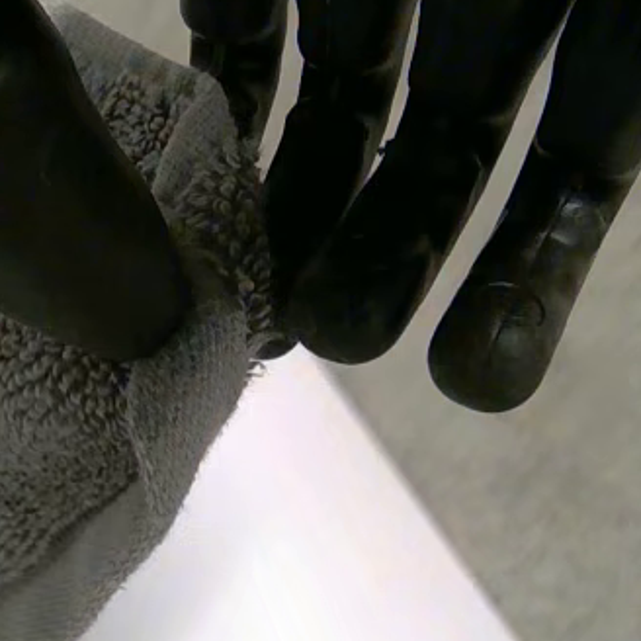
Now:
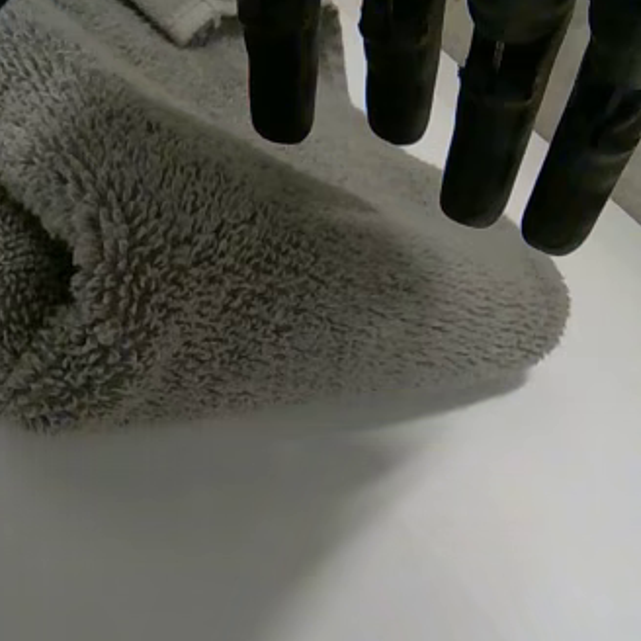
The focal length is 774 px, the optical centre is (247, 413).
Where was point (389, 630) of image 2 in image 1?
out of view
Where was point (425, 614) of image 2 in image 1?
out of view
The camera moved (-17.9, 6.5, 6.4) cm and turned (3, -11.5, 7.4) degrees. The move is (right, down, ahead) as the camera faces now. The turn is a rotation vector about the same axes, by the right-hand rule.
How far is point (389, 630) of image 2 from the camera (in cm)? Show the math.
In image 1: out of view, so can't triangulate
Depth by eye ≈ 17.0 cm
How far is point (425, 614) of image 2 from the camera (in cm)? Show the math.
In image 1: out of view, so can't triangulate
Depth by eye ≈ 17.8 cm
